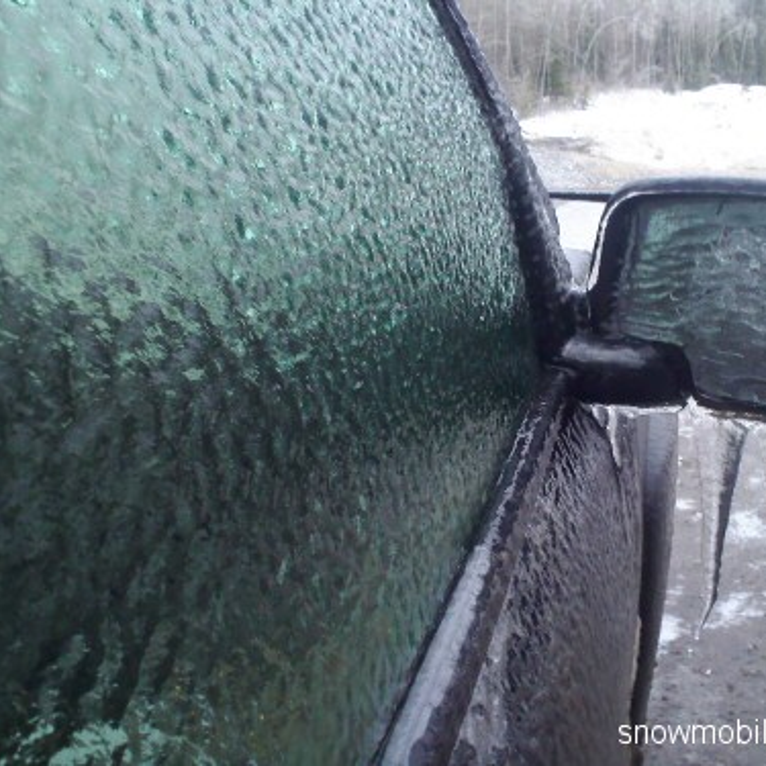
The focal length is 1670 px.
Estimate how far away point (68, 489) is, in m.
0.698
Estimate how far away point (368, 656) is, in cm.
81.1
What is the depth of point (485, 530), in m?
0.931
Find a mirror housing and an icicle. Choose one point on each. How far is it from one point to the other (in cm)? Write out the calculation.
Mirror housing: pixel (756, 305), depth ≈ 113.8 cm
Icicle: pixel (715, 497), depth ≈ 131.5 cm
Offset in the image plane ≈ 14.3 cm
Depth offset = 131.5 - 113.8 = 17.7 cm
Distance = √(offset in the image plane² + depth offset²) = √(14.3² + 17.7²) = 22.8 cm
